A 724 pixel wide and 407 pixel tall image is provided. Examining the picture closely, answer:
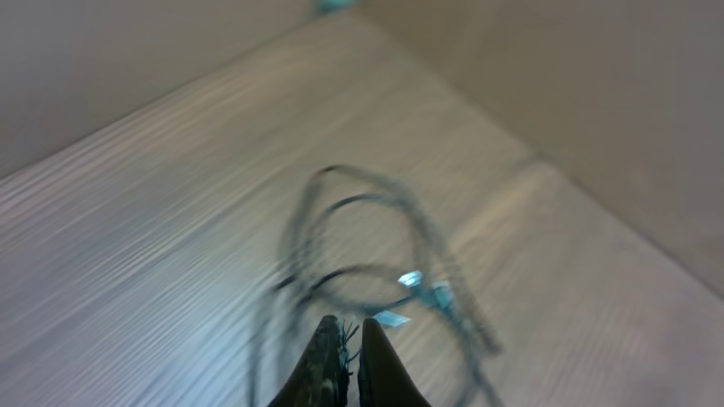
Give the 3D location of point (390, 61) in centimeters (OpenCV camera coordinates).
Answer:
(4.8, -21.1, 55.0)

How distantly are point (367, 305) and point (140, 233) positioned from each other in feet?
0.78

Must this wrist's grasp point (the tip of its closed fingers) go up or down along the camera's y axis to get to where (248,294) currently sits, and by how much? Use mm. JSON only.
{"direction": "down", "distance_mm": 55}

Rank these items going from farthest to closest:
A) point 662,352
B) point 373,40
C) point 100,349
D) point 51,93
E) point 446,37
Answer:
1. point 373,40
2. point 446,37
3. point 662,352
4. point 51,93
5. point 100,349

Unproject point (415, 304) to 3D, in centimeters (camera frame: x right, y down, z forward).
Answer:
(6.0, 10.8, 38.5)

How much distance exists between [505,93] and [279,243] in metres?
0.37

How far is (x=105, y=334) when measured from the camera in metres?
0.32

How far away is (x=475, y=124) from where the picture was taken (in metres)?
0.52

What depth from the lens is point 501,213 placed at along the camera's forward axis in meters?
0.46

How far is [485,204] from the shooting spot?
0.46 meters

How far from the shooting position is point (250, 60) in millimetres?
497

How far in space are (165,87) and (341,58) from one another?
0.24 m

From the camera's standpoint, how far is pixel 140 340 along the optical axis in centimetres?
32.1

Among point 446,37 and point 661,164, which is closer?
point 661,164

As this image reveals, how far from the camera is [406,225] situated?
0.43 meters

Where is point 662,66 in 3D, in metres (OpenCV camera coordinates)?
(0.315, -0.141, 0.376)

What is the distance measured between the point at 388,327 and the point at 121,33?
0.39m

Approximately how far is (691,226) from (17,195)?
2.492ft

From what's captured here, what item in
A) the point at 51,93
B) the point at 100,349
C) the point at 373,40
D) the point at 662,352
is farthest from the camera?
the point at 373,40

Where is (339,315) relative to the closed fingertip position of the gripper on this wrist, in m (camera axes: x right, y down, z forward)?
(-0.018, 0.079, 0.270)

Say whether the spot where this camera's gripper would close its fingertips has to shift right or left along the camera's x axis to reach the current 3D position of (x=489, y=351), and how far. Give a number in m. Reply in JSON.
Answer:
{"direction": "right", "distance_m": 0.135}

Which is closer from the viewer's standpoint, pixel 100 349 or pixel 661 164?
pixel 100 349

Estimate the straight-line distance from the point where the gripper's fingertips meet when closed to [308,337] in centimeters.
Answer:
27.6

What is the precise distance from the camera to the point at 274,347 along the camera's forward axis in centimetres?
34.0

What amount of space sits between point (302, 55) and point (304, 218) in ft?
0.83

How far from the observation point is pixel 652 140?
424 millimetres

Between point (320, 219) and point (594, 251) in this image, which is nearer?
point (320, 219)
